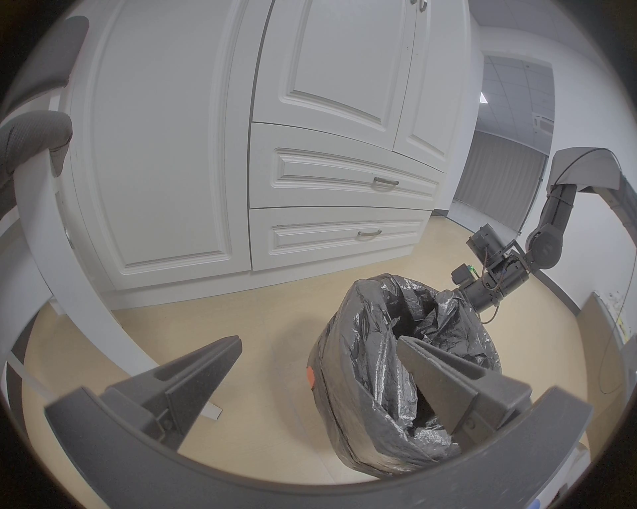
Which is nearer to the camera, would you say: pixel (313, 269) or pixel (423, 381)? Pixel (423, 381)
Which is nearer to the camera, would you say: pixel (246, 279) or pixel (258, 325)? Pixel (258, 325)
Which is nearer to the camera, would you say: pixel (416, 125) or pixel (244, 149)? Pixel (244, 149)
How far into the scene is pixel (350, 199), counting from the camera? Roughly 477 mm
Kindly provide the distance between pixel (423, 381) and pixel (246, 279). Roughly 492 mm
